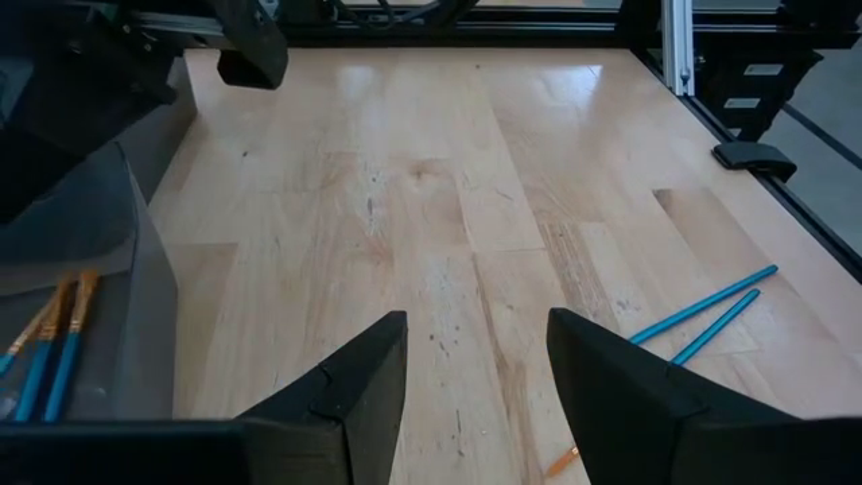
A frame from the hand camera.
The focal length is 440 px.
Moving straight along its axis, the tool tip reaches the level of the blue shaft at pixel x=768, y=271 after 144 millimetres.
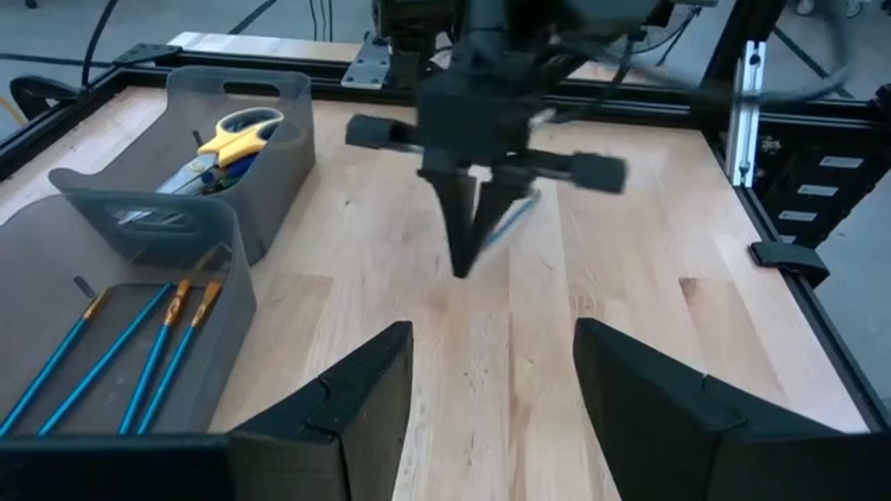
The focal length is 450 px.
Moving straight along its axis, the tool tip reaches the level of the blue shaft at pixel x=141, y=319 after 190 millimetres.
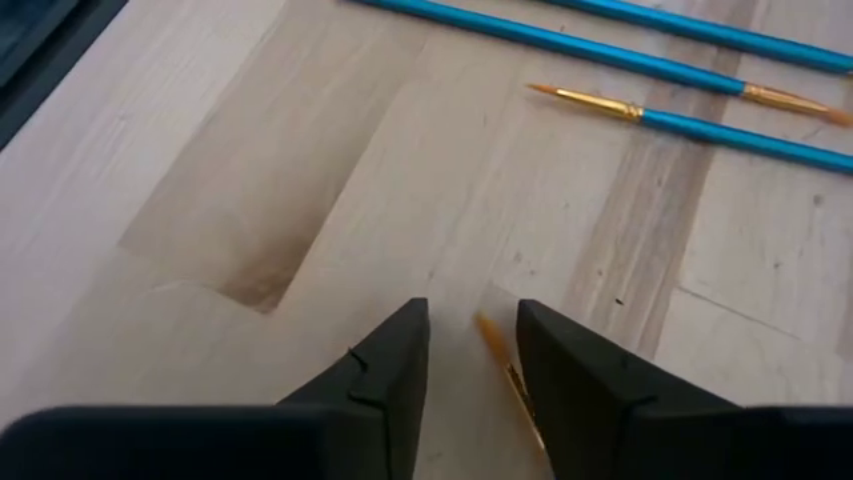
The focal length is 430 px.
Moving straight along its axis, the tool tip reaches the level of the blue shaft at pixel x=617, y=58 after 37 millimetres.
